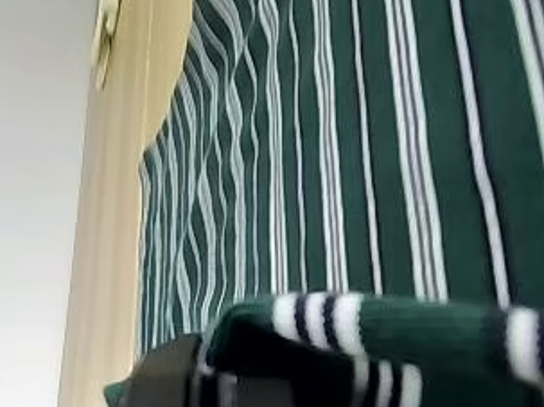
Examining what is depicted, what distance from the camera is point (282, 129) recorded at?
0.668 ft

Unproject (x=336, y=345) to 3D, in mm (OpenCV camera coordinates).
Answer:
(9, 19, 72)

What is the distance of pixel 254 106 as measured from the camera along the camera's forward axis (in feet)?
0.76

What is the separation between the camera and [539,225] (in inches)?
4.30

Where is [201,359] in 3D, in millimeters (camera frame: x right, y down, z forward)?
(-10, 22, 74)

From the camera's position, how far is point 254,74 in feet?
0.79

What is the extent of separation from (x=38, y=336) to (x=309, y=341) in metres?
0.70

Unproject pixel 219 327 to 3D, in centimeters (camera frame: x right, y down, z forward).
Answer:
(-0.7, 1.8, 7.7)

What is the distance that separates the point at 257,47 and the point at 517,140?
0.477 ft

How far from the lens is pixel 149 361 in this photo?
0.07m

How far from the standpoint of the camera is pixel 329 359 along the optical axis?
0.250ft

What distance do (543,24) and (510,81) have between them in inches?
0.43

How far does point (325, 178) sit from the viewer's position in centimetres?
16.8

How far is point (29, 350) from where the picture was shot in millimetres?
663

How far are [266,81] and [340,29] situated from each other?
52 mm

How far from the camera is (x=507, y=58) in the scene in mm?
125
